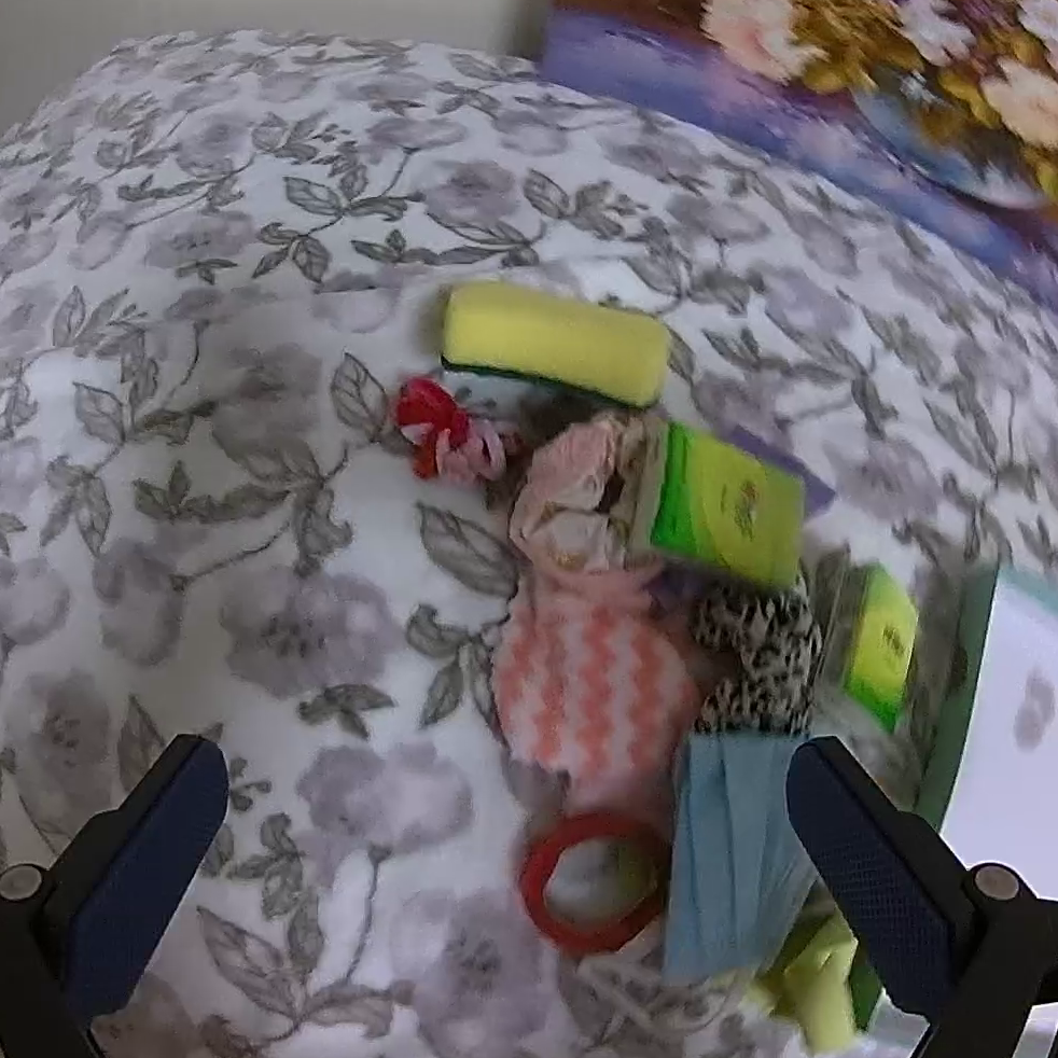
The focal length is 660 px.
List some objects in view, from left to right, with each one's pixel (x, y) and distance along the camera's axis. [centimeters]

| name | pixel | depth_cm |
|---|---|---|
| red hair tie | [451, 444] | 27.7 |
| red ring | [542, 857] | 22.2 |
| pink scrunchie | [556, 521] | 23.7 |
| pink patterned cloth | [589, 687] | 23.5 |
| yellow sponge | [620, 356] | 25.3 |
| green box | [705, 501] | 21.7 |
| blue face mask | [741, 877] | 18.9 |
| leopard print scrunchie | [776, 637] | 22.4 |
| yellow-green cloth | [806, 985] | 16.4 |
| green box | [872, 630] | 23.7 |

